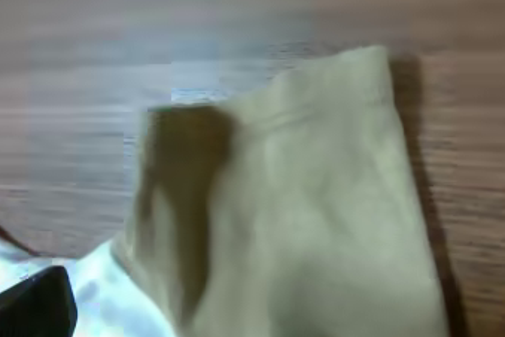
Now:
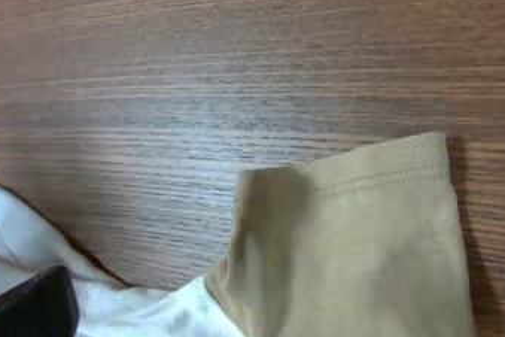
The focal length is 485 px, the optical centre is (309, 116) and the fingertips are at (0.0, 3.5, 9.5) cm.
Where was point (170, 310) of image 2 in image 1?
[75, 281]
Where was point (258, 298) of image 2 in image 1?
[172, 264]
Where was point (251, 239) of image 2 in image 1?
[159, 193]
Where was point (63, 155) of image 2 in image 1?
out of view
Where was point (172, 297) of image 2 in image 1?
[76, 266]
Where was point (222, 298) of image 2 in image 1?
[131, 265]
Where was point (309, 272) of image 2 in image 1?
[233, 230]
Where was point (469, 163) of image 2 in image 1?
[423, 82]
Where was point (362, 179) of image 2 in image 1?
[289, 113]
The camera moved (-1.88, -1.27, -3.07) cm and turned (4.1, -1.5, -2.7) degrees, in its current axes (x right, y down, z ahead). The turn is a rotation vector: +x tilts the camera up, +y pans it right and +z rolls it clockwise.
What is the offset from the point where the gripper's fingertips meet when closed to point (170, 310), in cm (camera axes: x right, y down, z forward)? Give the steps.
Match in image 1: (75, 281)
Lens distortion: small
With the camera's turn undone = (75, 281) rotated by (-4.1, 1.5, 2.7) degrees = (76, 307)
Disparity in x = 76 − 170 = -94 px
Pixels from centre = 76 − 309 = -233 px
Depth = (focal length × move right − pixels from centre × move ahead) / disparity = (485 × (-1.88) − (-233) × (-3.07)) / (-94) = (-911.8 − 715.31) / (-94) = -1627.11 / (-94) = 17.3 cm
Right of the camera = (x − centre x) × depth / focal length = (170 − 309) × 17.3 / 485 = -5.0 cm
Down from the camera = (y − centre y) × depth / focal length = (310 − 116) × 17.3 / 485 = 6.9 cm
Offset = (right, down, depth) − fingertips = (-5.0, 6.9, 17.3) − (0.0, 3.5, 9.5) = (-5.0, 3.4, 7.8) cm
Is that point where the fingertips would close? no
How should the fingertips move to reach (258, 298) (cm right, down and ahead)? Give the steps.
Match in image 1: (172, 264)
Lens distortion: small
With the camera's turn undone = (172, 264) rotated by (-4.1, 1.5, 2.7) degrees = (175, 295)
Disparity in x = 175 − 258 = -83 px
Pixels from centre = 175 − 309 = -134 px
Depth = (focal length × move right − pixels from centre × move ahead) / disparity = (485 × (-1.88) − (-134) × (-3.07)) / (-83) = (-911.8 − 411.38) / (-83) = -1323.18 / (-83) = 15.9 cm
Right of the camera = (x − centre x) × depth / focal length = (258 − 309) × 15.9 / 485 = -1.7 cm
Down from the camera = (y − centre y) × depth / focal length = (298 − 116) × 15.9 / 485 = 6.0 cm
Offset = (right, down, depth) − fingertips = (-1.7, 6.0, 15.9) − (0.0, 3.5, 9.5) = (-1.7, 2.5, 6.4) cm
Is that point where the fingertips would close? no
